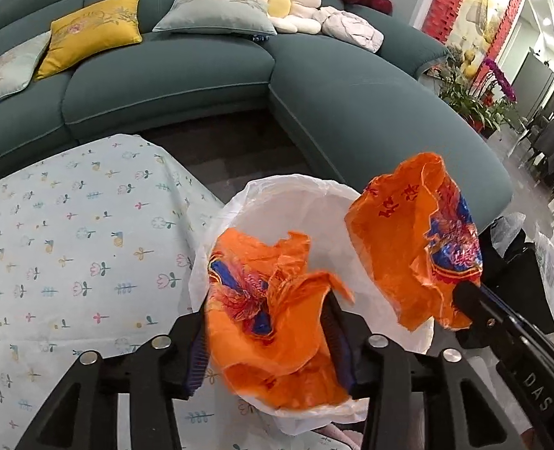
The point at (x=389, y=144) is farther from the camera than the point at (x=332, y=306) by 41.3 centimeters.
Between the point at (x=196, y=10) and the point at (x=214, y=157), the nearer to the camera turns out to be the point at (x=196, y=10).
The distance between the lens and the point at (x=163, y=130) is 96.1 centimeters.
From the viewpoint, the point at (x=313, y=262) is farther than the point at (x=311, y=229) by approximately 5.6 centimeters.
The distance of the point at (x=163, y=130) from the point at (x=389, y=144) is about 87.8 centimeters.
